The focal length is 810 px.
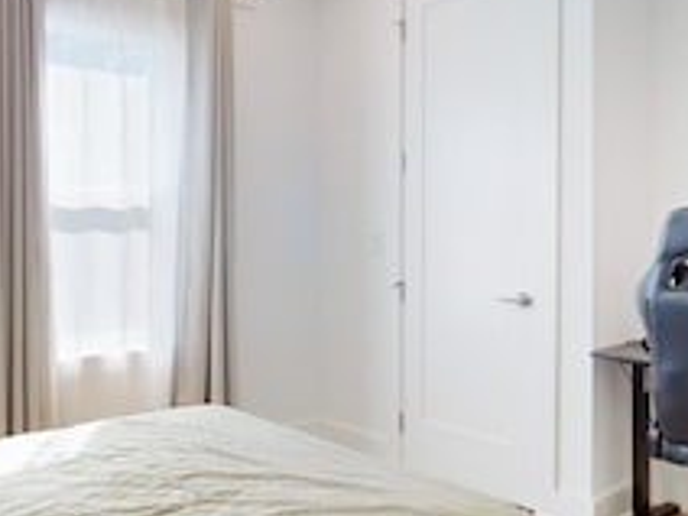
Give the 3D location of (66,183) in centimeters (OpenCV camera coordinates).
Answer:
(-118, -32, 329)

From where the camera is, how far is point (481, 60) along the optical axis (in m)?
3.66

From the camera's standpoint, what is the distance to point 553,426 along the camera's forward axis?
11.4 ft

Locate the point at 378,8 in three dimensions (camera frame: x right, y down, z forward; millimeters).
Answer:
(153, -1280, 4071)

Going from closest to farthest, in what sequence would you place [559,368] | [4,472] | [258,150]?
[4,472]
[559,368]
[258,150]

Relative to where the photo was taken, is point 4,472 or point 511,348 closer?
point 4,472

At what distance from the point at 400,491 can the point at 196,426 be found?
0.68 m

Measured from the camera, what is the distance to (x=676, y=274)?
105 inches

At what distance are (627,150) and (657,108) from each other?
10.8 inches

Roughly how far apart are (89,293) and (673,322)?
2261 millimetres

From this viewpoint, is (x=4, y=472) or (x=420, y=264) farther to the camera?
(x=420, y=264)

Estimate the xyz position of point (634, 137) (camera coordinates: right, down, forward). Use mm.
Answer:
(1194, -512, 3461)

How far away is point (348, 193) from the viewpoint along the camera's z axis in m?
4.28

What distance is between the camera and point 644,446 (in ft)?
10.9

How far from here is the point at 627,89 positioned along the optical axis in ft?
11.2

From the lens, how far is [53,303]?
10.6 ft

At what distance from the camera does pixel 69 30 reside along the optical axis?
10.7ft

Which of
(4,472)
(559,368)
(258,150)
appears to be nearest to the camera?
(4,472)

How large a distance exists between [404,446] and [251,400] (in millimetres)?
795

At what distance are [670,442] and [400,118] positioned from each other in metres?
1.97

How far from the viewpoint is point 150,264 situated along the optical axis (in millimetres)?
3583

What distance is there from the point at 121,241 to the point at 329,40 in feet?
5.44

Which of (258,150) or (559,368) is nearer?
(559,368)
